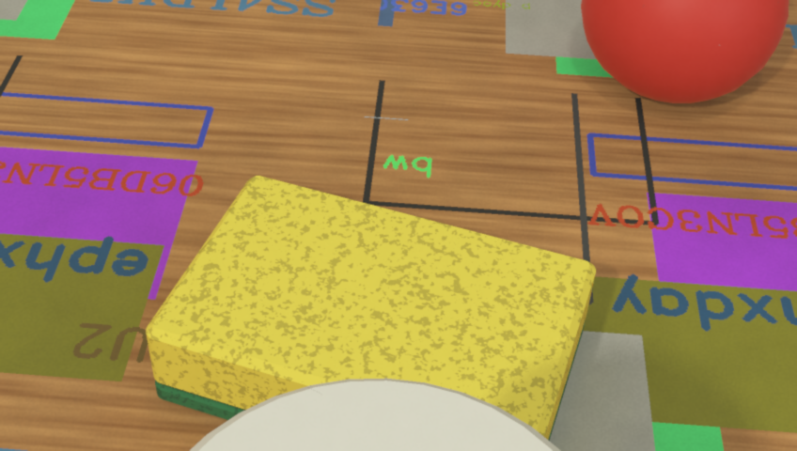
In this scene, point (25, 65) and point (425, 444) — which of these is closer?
point (425, 444)

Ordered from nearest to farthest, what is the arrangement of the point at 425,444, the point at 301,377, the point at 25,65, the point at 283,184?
1. the point at 425,444
2. the point at 301,377
3. the point at 283,184
4. the point at 25,65

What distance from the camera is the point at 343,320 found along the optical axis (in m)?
0.288

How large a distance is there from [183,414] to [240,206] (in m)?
0.060

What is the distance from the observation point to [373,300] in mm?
294

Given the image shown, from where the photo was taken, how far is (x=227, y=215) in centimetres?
31.5

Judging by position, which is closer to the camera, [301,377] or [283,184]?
[301,377]

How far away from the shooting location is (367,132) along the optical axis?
1.274 ft

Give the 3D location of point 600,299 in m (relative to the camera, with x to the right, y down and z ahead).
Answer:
(0.059, 0.022, 0.335)

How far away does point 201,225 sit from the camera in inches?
13.86

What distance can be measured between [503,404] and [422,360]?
2.3 centimetres

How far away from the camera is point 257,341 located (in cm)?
28.2

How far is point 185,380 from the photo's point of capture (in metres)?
0.291

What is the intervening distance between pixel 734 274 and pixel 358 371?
13.2cm

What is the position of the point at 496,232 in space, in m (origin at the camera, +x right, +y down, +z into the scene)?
(0.031, 0.002, 0.354)

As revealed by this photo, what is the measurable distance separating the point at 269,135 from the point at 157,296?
80 millimetres

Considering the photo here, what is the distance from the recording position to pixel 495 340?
285 millimetres
